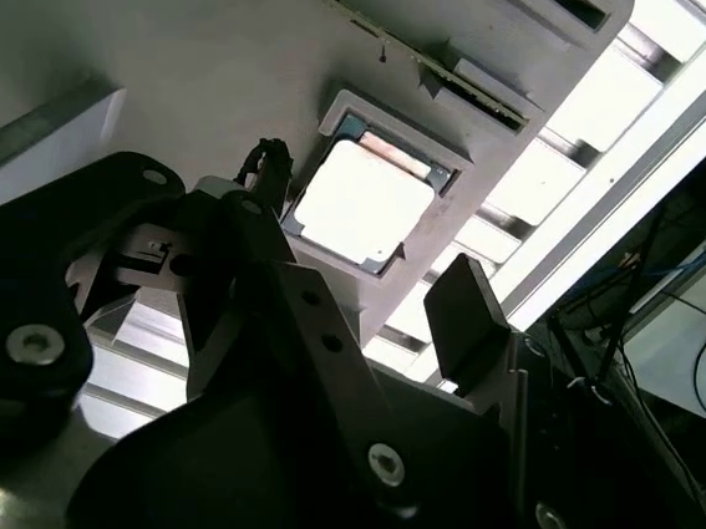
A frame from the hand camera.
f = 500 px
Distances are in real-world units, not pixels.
From pixel (433, 243) to pixel (254, 452) it is 0.158 m.
The nearer to the camera, of pixel (117, 219) and pixel (61, 50), is pixel (117, 219).
Pixel (367, 137) lies at roughly 0.173 m from the camera.
In this photo, of pixel (30, 117) and pixel (219, 433), the more distant one is pixel (30, 117).
Pixel (433, 243) is at a depth of 0.214 m.
From where the picture was taken, pixel (254, 452) is about 0.067 m away.
